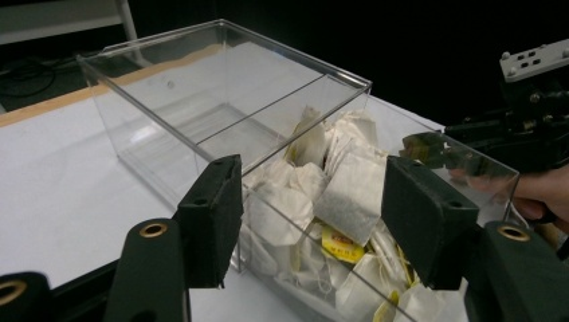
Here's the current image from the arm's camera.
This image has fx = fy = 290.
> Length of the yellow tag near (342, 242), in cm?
around 2.6 centimetres
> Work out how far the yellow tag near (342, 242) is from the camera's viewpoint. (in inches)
I'd say 7.5 inches.
